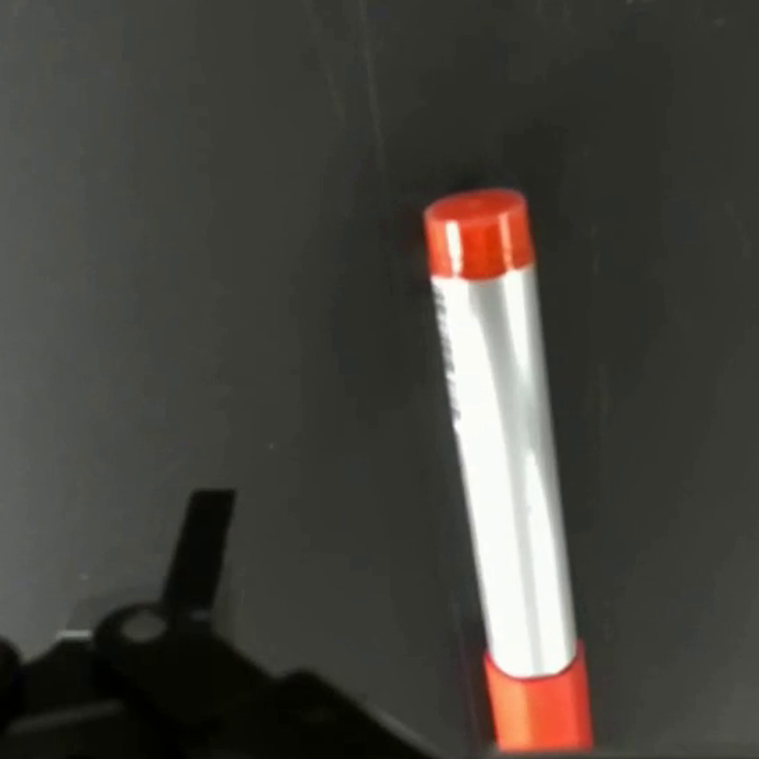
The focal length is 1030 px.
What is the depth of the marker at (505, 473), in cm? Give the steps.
Actual size: about 1.7 cm
Opposite edges: (462, 479), (556, 467)
Size in pixels = sqrt((556 - 462)^2 + (479 - 467)^2) = 95 px
Distance = focal length * actual size / size in pixels = 1030 * 1.7 / 95 = 18.4 cm
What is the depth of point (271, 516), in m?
0.193
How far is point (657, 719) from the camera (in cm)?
22.9
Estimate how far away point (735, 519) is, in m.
0.207
